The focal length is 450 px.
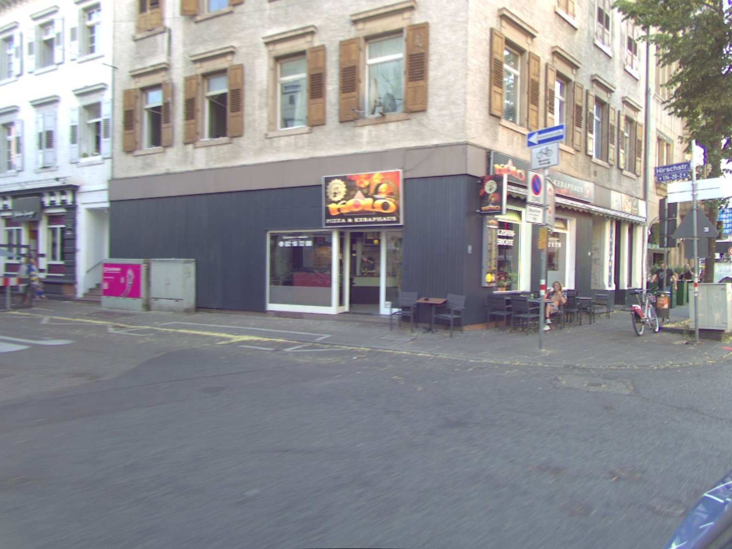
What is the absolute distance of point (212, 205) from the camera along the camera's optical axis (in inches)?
543

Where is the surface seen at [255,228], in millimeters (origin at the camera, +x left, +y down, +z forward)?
(3206, -1277, 13106)

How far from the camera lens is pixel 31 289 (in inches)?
598

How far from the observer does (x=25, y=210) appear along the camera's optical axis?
1798cm

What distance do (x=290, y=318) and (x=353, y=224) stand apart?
3.09 metres

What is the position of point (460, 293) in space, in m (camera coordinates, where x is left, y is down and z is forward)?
(-2.17, 0.44, 10.58)

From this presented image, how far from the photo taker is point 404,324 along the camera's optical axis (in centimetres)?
1136

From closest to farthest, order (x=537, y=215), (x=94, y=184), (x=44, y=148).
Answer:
(x=537, y=215)
(x=94, y=184)
(x=44, y=148)

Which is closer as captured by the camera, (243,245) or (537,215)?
(537,215)

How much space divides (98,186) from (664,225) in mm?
18847

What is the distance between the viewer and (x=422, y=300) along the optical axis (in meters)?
10.5

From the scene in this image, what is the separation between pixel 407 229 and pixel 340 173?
7.45 ft

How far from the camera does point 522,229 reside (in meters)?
12.9

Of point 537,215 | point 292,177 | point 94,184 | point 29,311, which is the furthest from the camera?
point 94,184

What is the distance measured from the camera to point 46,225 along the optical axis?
59.5ft

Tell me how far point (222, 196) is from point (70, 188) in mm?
7682

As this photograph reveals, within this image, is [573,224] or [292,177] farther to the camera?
[573,224]

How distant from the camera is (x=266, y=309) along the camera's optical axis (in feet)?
42.7

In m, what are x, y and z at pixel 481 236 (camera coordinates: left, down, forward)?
(-2.78, -0.88, 11.02)

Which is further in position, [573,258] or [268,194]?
[573,258]

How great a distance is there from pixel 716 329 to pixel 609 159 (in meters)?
7.55

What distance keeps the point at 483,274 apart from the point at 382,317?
8.89 feet

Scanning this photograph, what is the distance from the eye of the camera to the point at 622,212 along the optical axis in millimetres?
16353
